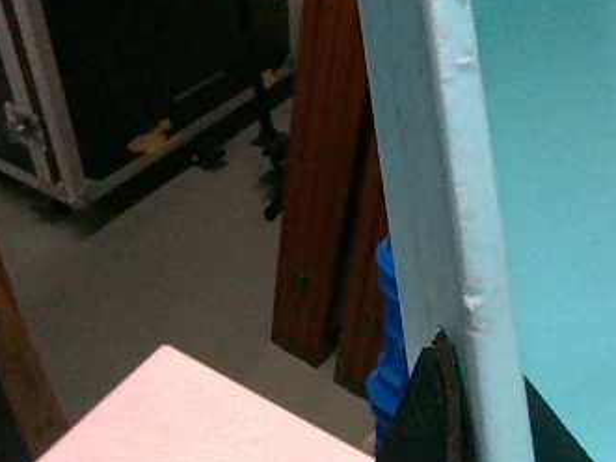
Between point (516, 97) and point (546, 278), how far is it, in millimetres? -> Looks like 39 millimetres.
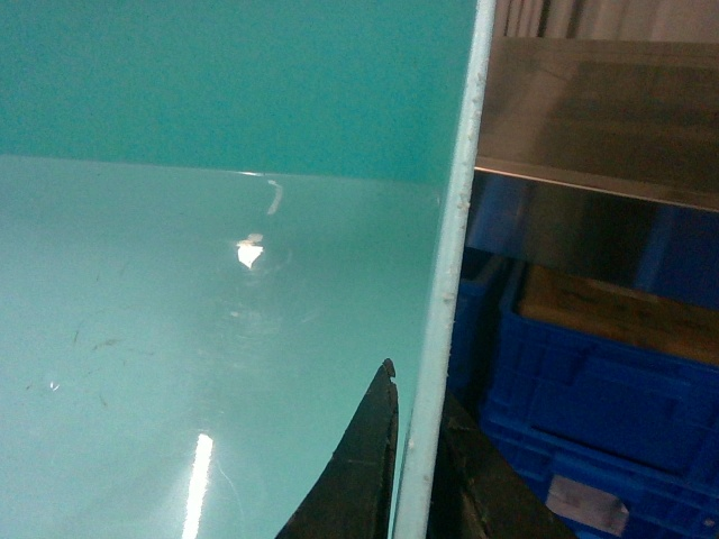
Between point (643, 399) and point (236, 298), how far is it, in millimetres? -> Looks like 541 millimetres.
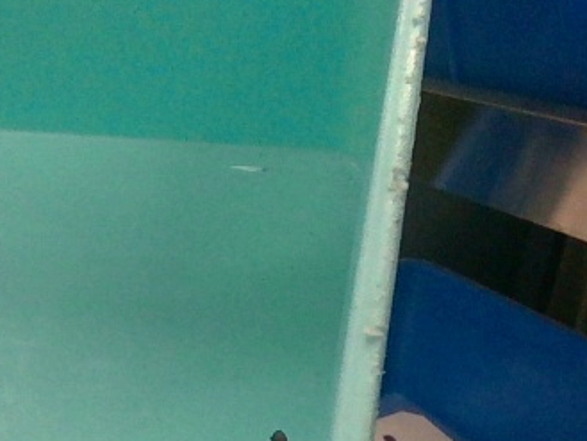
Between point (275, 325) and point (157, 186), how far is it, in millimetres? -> Looks like 54 millimetres.
